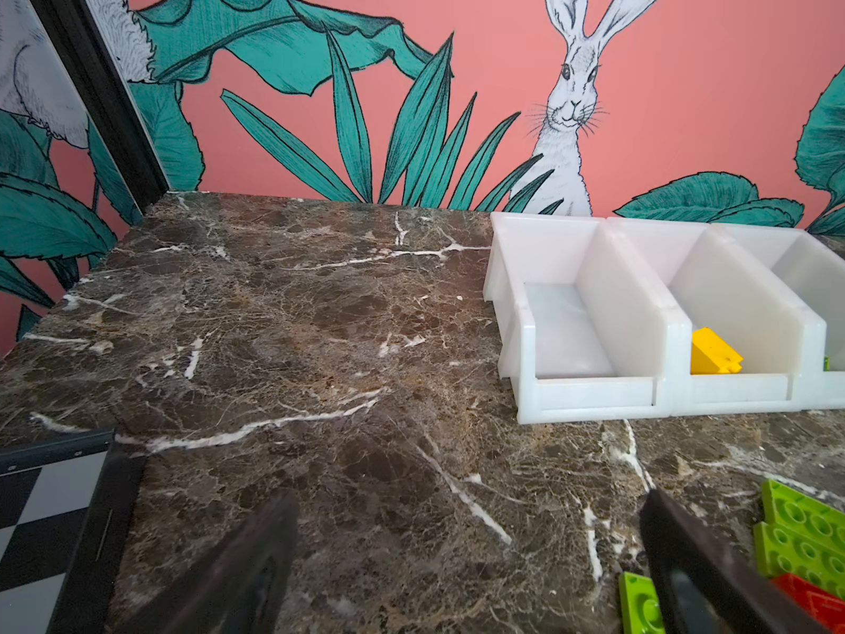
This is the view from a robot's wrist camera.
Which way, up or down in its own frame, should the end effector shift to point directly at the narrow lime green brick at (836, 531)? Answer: down
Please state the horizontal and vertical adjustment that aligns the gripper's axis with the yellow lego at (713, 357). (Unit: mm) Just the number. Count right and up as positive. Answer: (217, -87)
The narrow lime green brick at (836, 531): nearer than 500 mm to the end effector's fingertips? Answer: yes
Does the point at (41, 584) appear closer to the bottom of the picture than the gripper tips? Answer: yes
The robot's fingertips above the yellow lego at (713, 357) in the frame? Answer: no
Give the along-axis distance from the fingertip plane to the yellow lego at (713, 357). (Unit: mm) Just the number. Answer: 191
